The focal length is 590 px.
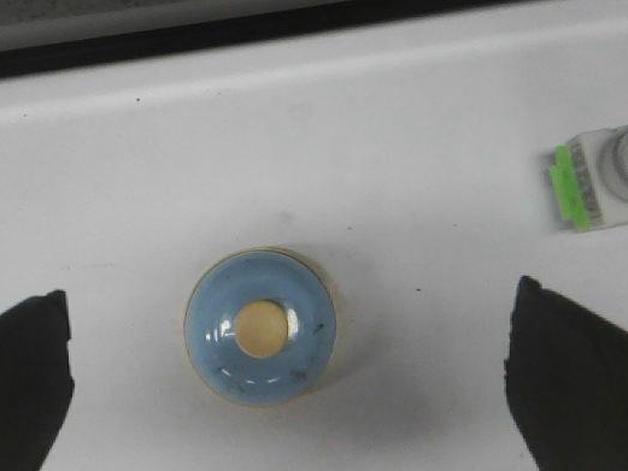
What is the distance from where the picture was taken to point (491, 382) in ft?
0.861

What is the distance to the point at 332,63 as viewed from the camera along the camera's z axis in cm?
28.0

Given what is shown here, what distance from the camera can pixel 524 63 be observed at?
0.940 ft

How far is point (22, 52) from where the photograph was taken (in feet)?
0.874

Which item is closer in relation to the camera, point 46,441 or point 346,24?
point 46,441

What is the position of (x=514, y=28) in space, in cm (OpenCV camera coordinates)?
(9.8, -10.2, 28.9)

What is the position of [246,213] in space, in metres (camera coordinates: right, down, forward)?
(-0.031, -0.010, 0.266)

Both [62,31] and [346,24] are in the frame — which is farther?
[346,24]

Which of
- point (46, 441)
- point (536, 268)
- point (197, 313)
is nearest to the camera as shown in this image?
point (46, 441)

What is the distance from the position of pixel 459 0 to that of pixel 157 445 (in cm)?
24.6

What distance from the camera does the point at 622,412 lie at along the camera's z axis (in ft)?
0.245

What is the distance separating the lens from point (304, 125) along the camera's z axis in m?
0.274

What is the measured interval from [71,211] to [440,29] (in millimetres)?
194

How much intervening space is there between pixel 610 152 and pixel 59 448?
0.797 feet

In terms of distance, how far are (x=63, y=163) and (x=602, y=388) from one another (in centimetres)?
24.3

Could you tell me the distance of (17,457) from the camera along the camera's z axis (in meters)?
0.081

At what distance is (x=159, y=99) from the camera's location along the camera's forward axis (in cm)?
27.1

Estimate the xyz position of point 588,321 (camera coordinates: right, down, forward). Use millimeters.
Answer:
(38, 12, 84)

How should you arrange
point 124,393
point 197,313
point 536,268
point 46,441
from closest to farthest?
point 46,441, point 197,313, point 124,393, point 536,268

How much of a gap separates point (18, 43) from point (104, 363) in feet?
0.480

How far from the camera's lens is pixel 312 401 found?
0.257 metres

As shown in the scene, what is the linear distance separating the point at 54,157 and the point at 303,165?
113 millimetres
